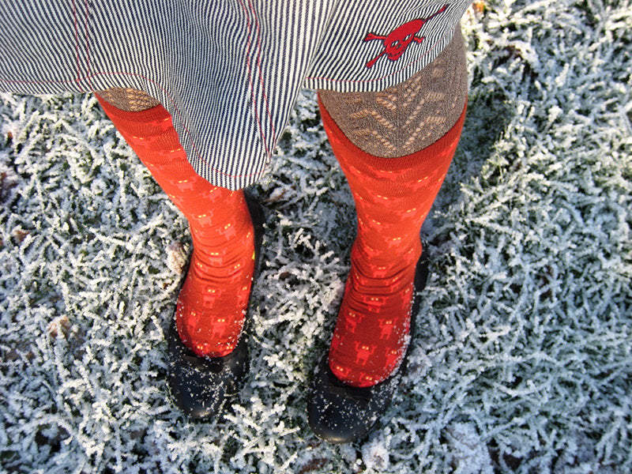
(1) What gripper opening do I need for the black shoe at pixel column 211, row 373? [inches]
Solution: 3.7
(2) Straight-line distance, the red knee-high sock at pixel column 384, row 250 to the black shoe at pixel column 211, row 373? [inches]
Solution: 9.1
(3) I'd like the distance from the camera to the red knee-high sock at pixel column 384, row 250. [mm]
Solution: 580
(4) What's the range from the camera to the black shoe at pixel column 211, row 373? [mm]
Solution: 643
